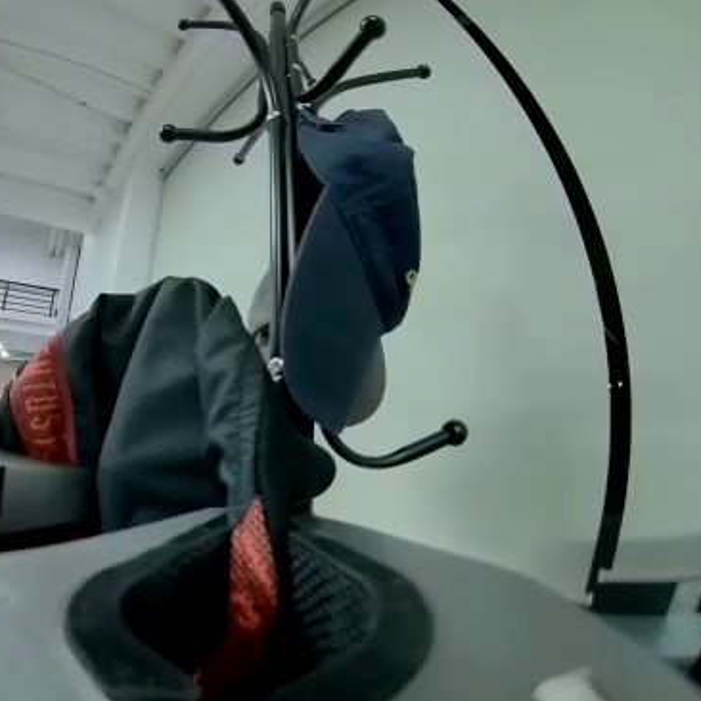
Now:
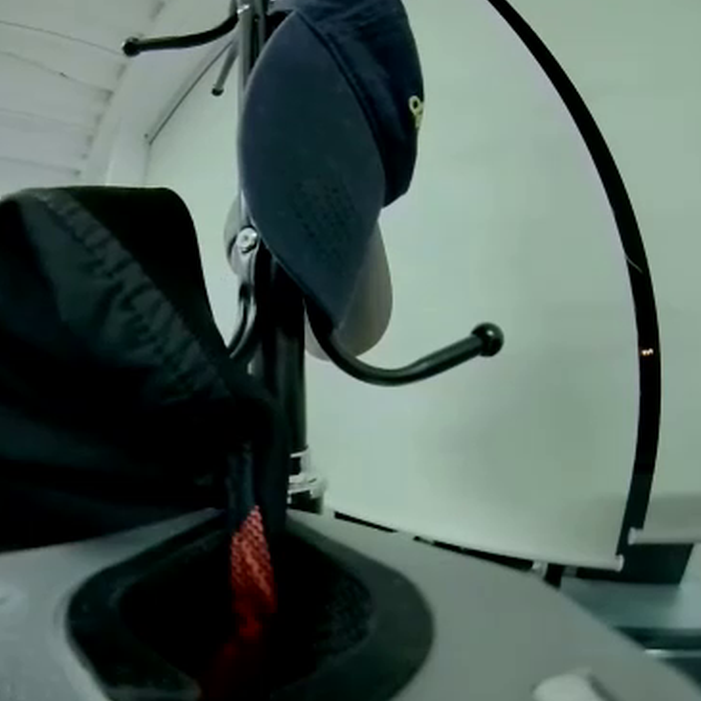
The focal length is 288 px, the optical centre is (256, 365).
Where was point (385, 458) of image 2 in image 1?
[379, 501]
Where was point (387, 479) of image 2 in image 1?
[380, 520]
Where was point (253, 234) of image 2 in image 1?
[281, 365]
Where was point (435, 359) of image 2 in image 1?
[410, 449]
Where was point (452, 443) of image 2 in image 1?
[439, 490]
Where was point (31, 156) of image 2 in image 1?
[49, 179]
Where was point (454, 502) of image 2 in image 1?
[439, 542]
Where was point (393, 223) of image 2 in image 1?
hidden
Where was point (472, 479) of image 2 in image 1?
[455, 523]
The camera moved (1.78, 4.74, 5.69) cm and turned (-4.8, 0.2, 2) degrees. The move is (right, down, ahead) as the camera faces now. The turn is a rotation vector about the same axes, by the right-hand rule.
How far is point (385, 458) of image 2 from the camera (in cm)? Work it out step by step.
In image 1: (379, 501)
Lens distortion: too large to triangulate
Estimated depth ≈ 47.1 cm
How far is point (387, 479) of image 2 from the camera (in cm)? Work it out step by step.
In image 1: (380, 520)
Lens distortion: too large to triangulate
Estimated depth ≈ 46.5 cm
